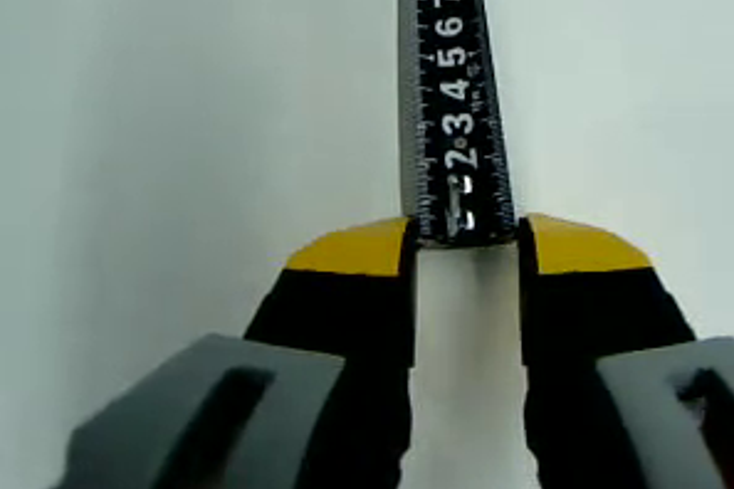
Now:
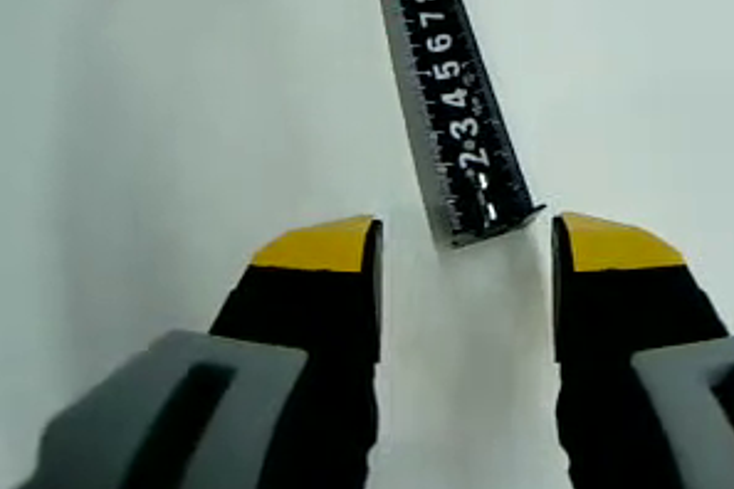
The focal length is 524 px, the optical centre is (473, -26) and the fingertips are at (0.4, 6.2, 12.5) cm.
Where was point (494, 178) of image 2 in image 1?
[480, 183]
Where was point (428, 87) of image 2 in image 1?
[428, 73]
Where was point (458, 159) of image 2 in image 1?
[444, 156]
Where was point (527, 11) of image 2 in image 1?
[553, 6]
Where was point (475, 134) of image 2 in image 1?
[469, 132]
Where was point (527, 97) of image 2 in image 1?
[537, 99]
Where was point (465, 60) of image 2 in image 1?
[473, 49]
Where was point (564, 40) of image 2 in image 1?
[588, 43]
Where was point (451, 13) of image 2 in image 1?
out of view
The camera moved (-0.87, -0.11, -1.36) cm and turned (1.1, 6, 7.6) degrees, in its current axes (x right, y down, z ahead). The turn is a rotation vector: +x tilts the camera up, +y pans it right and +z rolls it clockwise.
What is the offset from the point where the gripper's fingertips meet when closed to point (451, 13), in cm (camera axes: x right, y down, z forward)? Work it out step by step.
In image 1: out of view, so can't triangulate
Estimated depth: about 16.8 cm
Right of the camera = (x - centre x) * depth / focal length = (451 - 473) * 16.8 / 524 = -0.7 cm
Down from the camera = (y - centre y) * depth / focal length = (13 - (-26)) * 16.8 / 524 = 1.3 cm
From the fingertips = (right, down, depth) - fingertips = (-0.7, 1.3, 16.8) - (0.4, 6.2, 12.5) = (-1.1, -4.9, 4.3) cm
Would closing now pinch that exact spot? no
